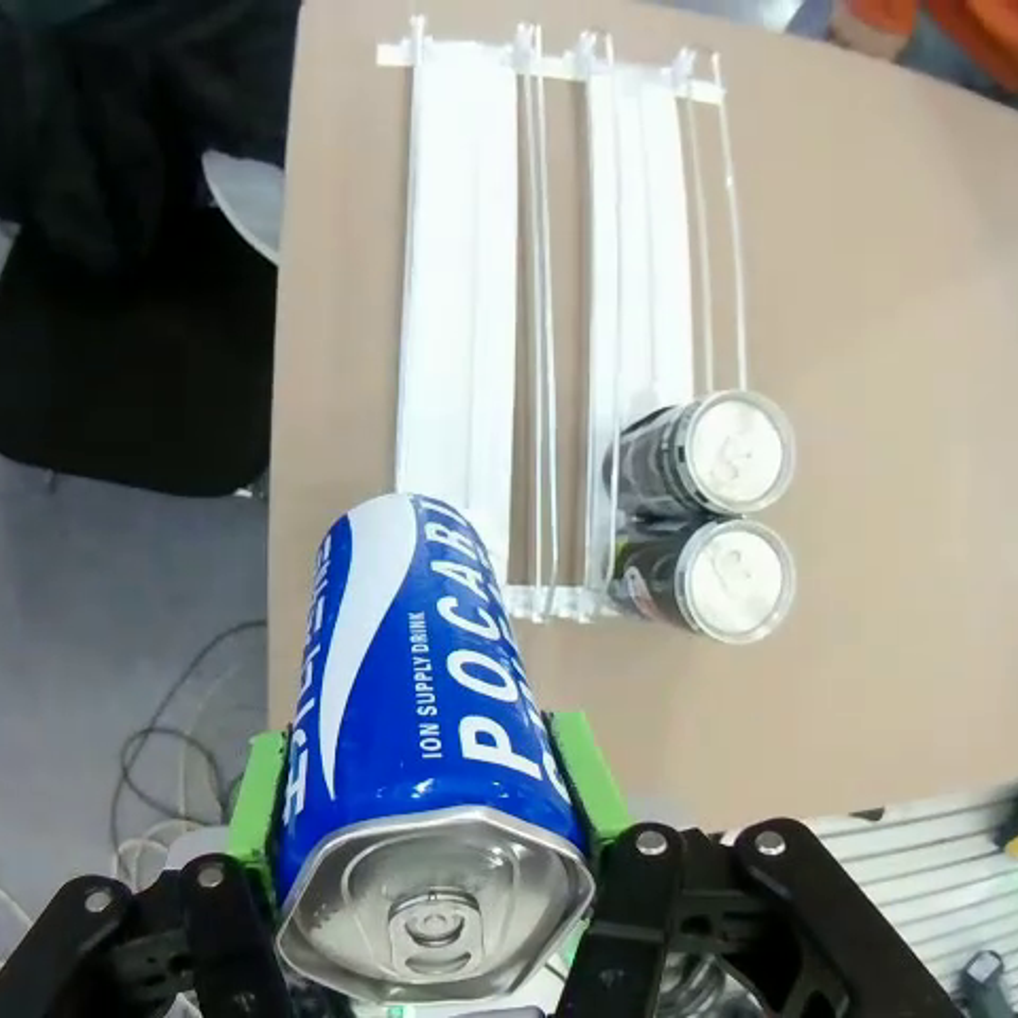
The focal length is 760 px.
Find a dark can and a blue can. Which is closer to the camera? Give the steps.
Dark can: at (717, 582), depth ~ 31.9 cm
Blue can: at (435, 879), depth ~ 11.0 cm
Depths: 11.0 < 31.9
Closer to the camera: blue can
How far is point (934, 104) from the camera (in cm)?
46.1
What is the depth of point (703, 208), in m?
0.461
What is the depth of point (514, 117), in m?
0.455
